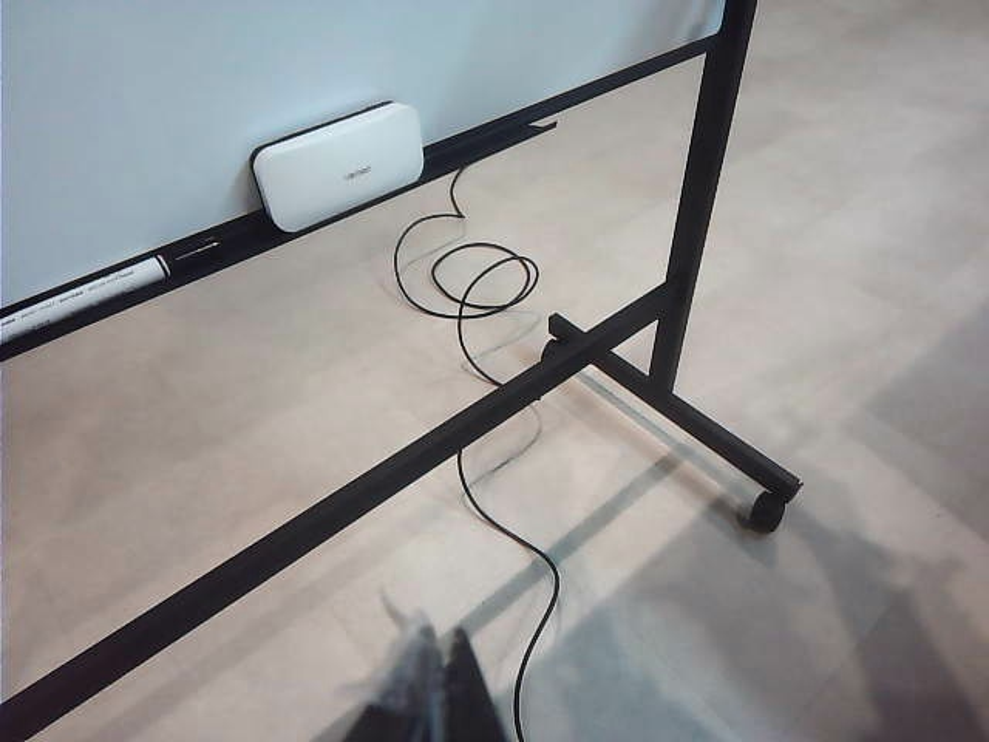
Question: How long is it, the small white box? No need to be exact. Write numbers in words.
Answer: Thirteen centimetres

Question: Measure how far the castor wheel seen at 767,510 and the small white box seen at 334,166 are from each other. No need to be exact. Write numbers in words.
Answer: Eighty-five centimetres

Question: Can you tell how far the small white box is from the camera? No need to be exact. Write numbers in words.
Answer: Fifty centimetres

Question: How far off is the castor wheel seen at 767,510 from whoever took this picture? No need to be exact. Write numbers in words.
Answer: One hundred seven centimetres

